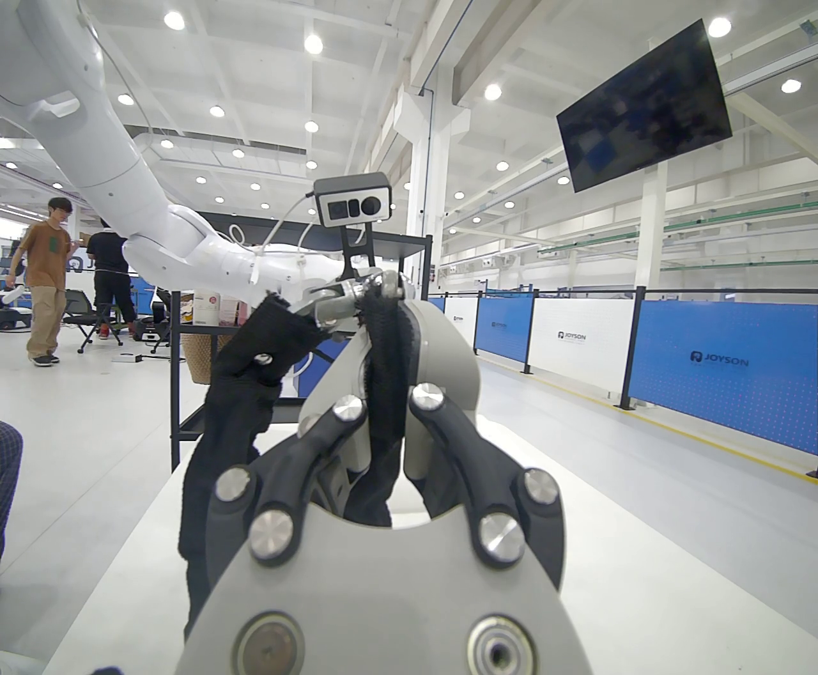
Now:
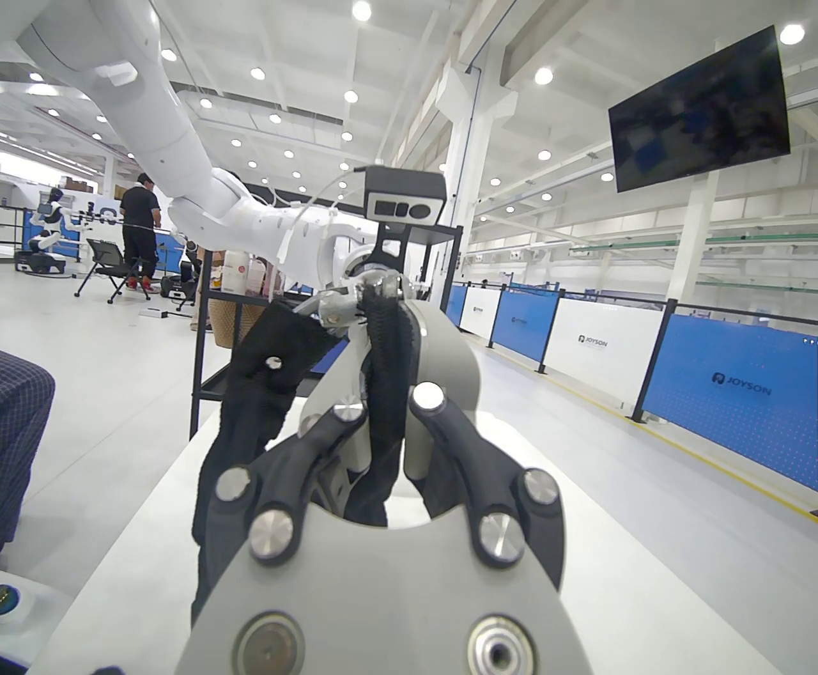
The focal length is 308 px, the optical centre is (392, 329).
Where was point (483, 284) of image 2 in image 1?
[460, 293]
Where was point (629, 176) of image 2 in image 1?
[583, 176]
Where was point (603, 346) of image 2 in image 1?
[582, 340]
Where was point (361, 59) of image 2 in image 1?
[317, 90]
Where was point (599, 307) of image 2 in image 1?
[573, 302]
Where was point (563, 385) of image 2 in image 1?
[550, 382]
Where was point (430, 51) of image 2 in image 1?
[383, 77]
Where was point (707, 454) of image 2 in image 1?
[697, 432]
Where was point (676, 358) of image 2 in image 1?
[653, 343]
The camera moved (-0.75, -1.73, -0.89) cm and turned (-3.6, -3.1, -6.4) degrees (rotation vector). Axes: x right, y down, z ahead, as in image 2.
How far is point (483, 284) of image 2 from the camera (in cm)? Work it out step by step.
Same point in image 1: (460, 293)
Lens distortion: small
With the camera's turn undone = (460, 293) rotated by (3.6, 3.1, 6.4) degrees = (483, 282)
Shift in y = 282 − 284 = -2 px, too small to triangulate
Depth by eye ≈ 490.9 cm
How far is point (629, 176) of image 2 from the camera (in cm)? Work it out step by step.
Same point in image 1: (583, 176)
Lens distortion: too large to triangulate
Depth by eye ≈ 289.8 cm
